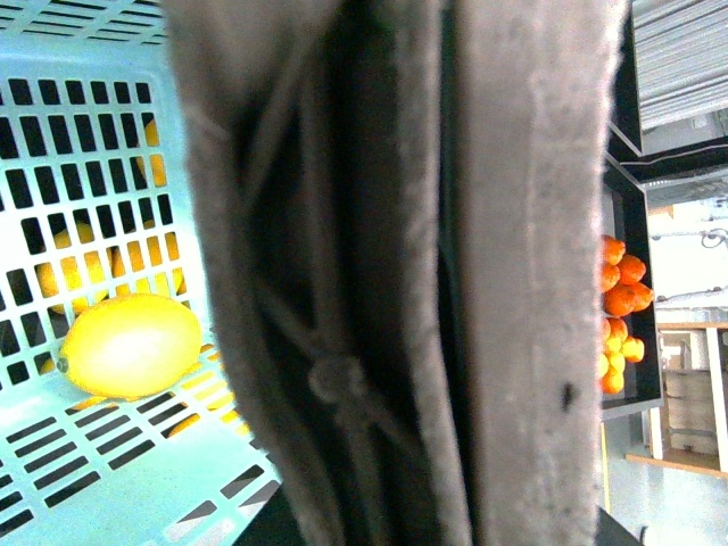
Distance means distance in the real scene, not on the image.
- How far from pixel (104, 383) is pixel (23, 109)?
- roughly 159 millimeters
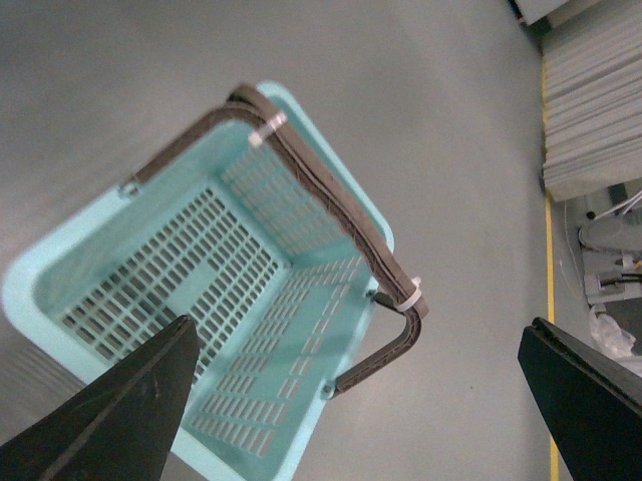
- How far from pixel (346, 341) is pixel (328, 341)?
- roughly 29 millimeters
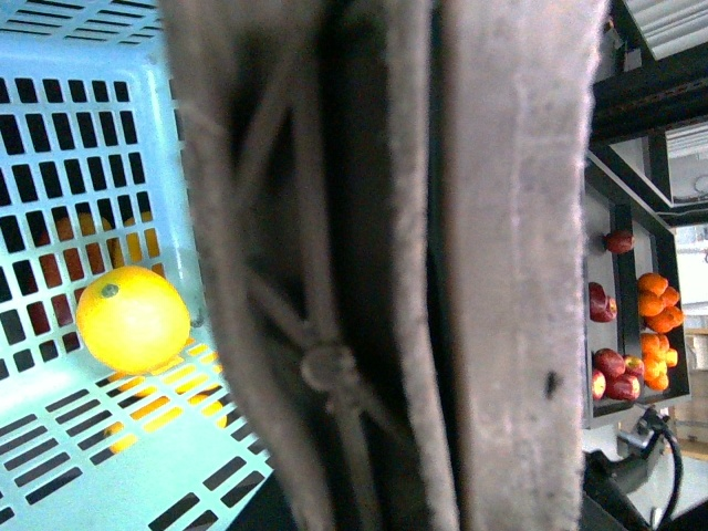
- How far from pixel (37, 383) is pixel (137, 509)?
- roughly 122 millimeters
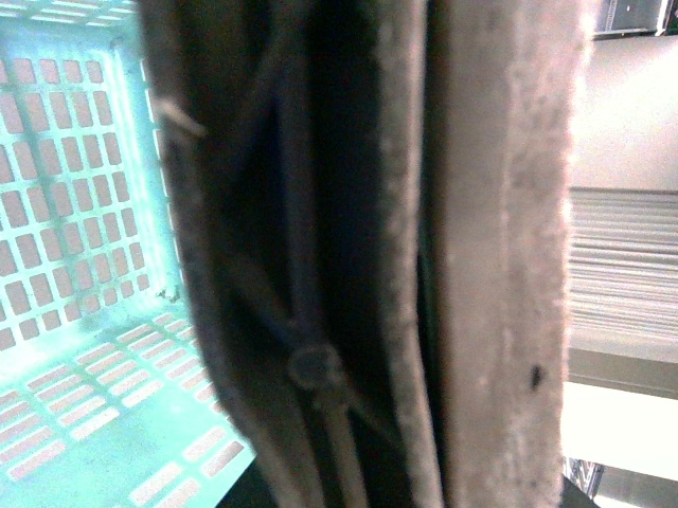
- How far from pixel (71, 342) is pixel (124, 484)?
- roughly 127 millimeters
